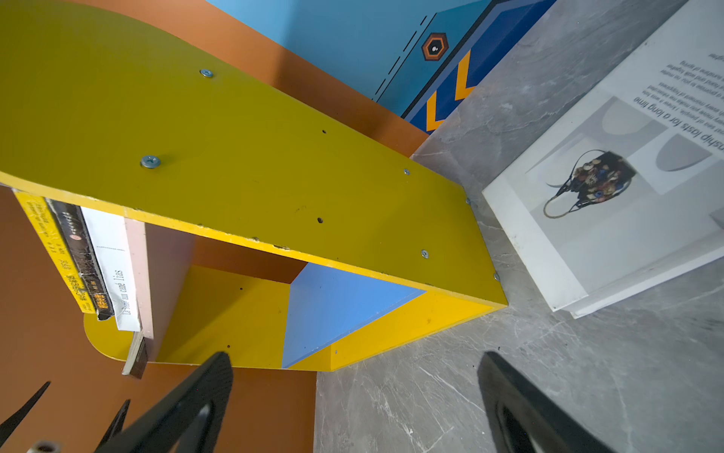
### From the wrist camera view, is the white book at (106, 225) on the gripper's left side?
Yes.

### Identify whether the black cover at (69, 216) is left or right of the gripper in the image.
Left.

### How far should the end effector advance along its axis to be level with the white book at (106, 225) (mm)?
Approximately 98 mm.

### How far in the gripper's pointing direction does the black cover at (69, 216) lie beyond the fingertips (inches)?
Approximately 3.5 in.

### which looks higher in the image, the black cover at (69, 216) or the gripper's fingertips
The black cover at (69, 216).

